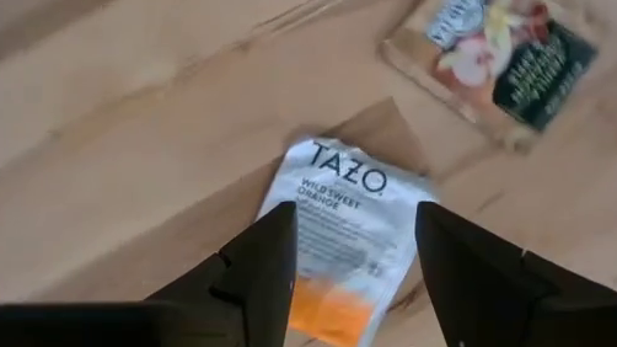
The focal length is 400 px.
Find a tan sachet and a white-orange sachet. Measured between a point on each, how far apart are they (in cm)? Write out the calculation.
Tan sachet: at (497, 43), depth ≈ 17.1 cm
White-orange sachet: at (343, 222), depth ≈ 16.8 cm
Difference across the image ≈ 10.0 cm
Depth difference = 17.1 - 16.8 = 0.3 cm
Straight-line distance = sqrt(difference across the image^2 + depth difference^2) = sqrt(10.0^2 + 0.3^2) = 10.0 cm
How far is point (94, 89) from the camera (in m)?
0.160
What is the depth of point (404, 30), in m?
0.169
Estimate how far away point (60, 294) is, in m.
0.162
